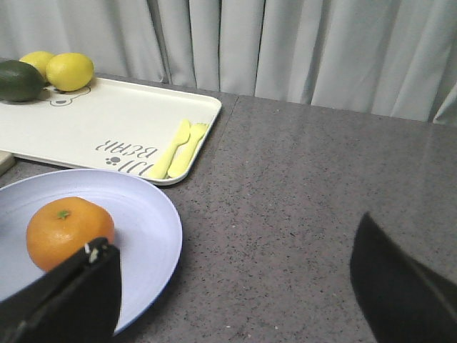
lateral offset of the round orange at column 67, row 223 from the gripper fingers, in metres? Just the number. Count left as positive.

0.143

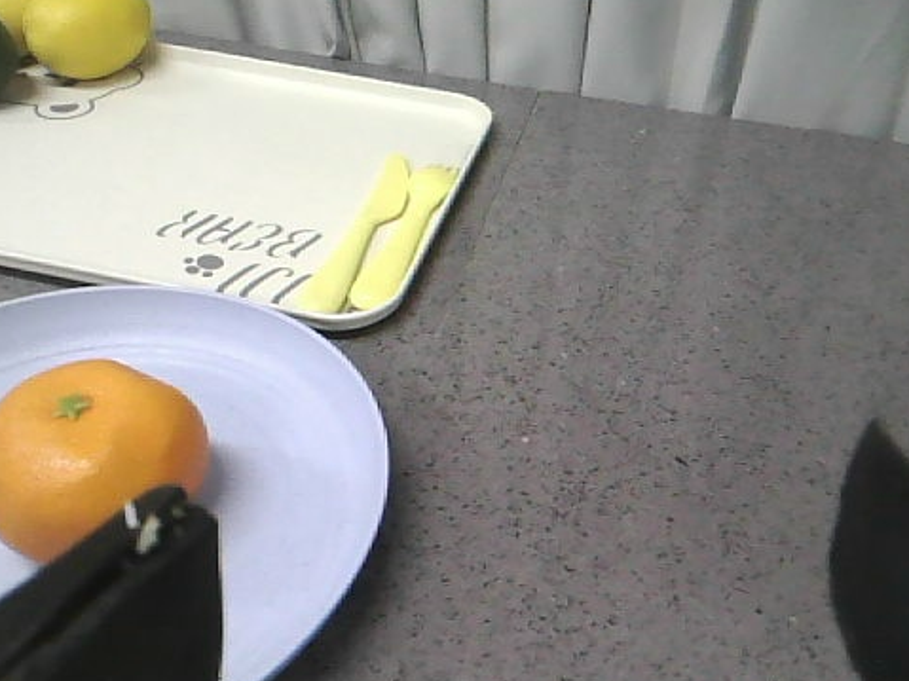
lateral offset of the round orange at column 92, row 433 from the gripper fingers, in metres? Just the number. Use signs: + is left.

0.139

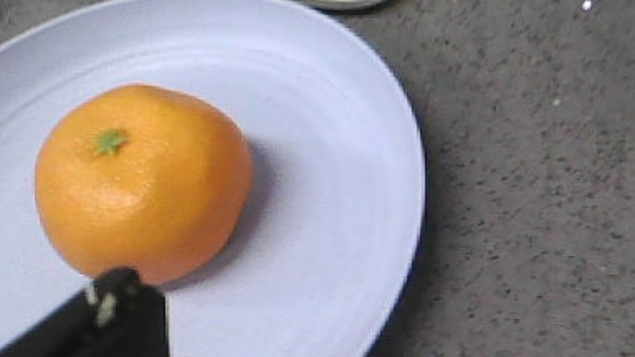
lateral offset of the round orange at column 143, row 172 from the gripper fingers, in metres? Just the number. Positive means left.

0.094

